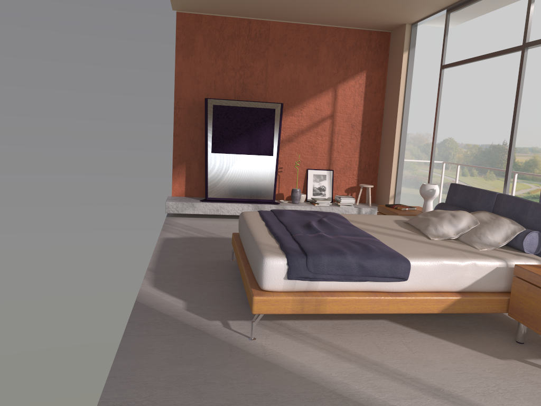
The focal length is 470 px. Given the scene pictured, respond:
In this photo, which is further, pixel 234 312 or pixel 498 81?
pixel 498 81

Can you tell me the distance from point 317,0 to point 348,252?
421 centimetres

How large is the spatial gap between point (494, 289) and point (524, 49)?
104 inches

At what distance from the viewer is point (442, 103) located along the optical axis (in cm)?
2299

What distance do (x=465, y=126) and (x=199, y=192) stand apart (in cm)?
1855

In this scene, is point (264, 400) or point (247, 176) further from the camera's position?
point (247, 176)

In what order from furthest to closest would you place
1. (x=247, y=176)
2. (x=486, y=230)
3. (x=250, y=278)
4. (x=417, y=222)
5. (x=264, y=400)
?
(x=247, y=176) → (x=417, y=222) → (x=486, y=230) → (x=250, y=278) → (x=264, y=400)

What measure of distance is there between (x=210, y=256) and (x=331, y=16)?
4.15 meters

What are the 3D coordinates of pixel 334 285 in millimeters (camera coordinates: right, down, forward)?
(450, 576, 3287)

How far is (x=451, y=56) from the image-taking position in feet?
74.0

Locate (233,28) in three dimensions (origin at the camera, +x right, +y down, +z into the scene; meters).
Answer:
(-0.59, -2.74, 7.38)

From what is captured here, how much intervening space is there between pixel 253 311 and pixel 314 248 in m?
0.62

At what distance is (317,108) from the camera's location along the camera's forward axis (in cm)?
778

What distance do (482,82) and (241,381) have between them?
22.8 m

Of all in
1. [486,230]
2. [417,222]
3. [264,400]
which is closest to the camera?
[264,400]

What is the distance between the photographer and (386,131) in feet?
25.6

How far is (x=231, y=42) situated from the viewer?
24.3ft

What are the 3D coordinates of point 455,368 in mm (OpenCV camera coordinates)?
(1165, 1042, 2956)

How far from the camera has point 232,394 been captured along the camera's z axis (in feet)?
8.28

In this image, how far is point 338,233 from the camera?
3877mm

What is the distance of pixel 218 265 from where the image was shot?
4893 millimetres

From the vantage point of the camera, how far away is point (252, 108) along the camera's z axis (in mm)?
7225

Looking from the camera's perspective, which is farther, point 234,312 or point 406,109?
point 406,109
